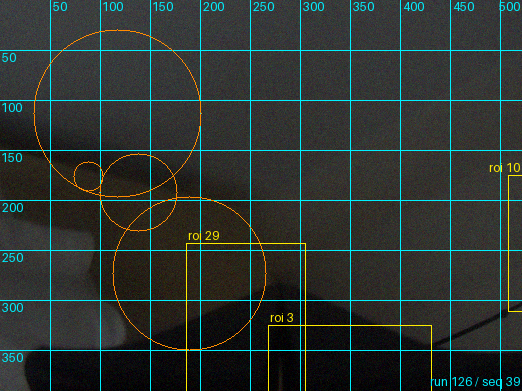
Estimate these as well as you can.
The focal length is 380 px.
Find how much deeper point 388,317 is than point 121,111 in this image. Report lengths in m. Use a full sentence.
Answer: Measured from the camera, point 388,317 sits behind point 121,111 by 1.15 m.
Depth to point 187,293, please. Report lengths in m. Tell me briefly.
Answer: Point 187,293 is at a depth of 0.43 m.
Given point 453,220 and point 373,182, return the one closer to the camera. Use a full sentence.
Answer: Looking at point 453,220 and point 373,182, the camera sits closer to point 373,182.
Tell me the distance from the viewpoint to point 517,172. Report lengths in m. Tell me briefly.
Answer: Point 517,172 appears at a camera distance of 1.40 m.
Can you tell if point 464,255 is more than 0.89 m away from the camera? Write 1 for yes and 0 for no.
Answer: 1
